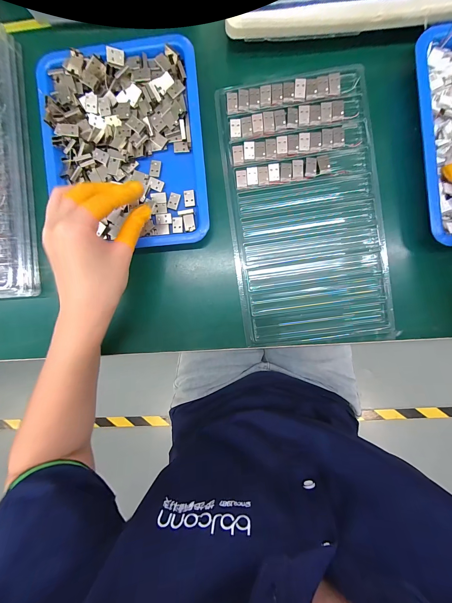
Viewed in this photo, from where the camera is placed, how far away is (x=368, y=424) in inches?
40.16

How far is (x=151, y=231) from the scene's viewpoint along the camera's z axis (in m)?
0.282

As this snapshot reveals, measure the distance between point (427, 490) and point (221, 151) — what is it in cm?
38.5

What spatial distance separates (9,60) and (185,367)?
485 millimetres

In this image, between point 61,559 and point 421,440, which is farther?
point 421,440

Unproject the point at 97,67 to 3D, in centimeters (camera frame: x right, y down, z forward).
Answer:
(-13.6, -24.8, 26.1)

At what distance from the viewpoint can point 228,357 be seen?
1.520 feet

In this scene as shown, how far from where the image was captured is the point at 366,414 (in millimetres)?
1027

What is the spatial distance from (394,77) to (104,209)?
344 millimetres

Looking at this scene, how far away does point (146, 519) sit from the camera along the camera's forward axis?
202 mm

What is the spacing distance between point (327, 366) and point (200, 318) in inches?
10.90

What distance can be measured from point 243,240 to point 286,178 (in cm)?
8.3

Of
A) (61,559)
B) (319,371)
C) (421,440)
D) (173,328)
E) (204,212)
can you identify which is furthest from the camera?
(421,440)

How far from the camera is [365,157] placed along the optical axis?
0.268 meters

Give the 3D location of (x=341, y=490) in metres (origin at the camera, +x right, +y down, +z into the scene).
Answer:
(0.101, 0.166, 0.216)

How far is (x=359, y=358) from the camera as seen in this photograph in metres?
1.004

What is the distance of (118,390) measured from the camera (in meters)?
1.211

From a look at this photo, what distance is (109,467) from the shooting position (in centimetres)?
88.7

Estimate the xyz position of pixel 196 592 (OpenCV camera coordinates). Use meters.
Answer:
(-0.018, 0.180, 0.152)

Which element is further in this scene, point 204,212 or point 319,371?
point 319,371

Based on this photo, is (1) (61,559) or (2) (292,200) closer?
(1) (61,559)

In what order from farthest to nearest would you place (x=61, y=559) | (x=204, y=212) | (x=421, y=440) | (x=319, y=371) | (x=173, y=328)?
(x=421, y=440), (x=319, y=371), (x=173, y=328), (x=204, y=212), (x=61, y=559)

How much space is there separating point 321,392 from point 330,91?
0.418 metres
